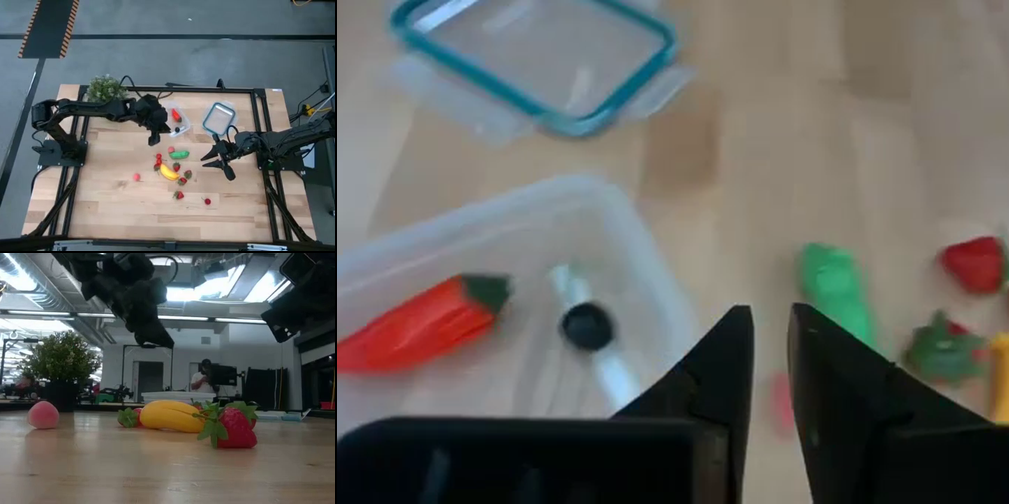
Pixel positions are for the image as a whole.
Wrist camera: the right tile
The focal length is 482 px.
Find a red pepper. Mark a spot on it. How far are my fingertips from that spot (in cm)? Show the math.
Where the fingertips would meet: pixel (772, 326), depth ~ 11.0 cm
Red pepper: pixel (405, 324), depth ~ 20.9 cm
Ahead = object depth - fingertip depth = 20.9 - 11.0 = 9.9 cm
Right of the fingertips ~ -15.2 cm
Down from the fingertips ~ 1.7 cm
Straight-line distance = sqrt(ahead**2 + right**2 + down**2) = sqrt(9.9**2 + (-15.2)**2 + 1.7**2) = 18.2 cm
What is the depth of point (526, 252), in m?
0.259
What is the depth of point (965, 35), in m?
0.399
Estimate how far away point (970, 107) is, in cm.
35.9
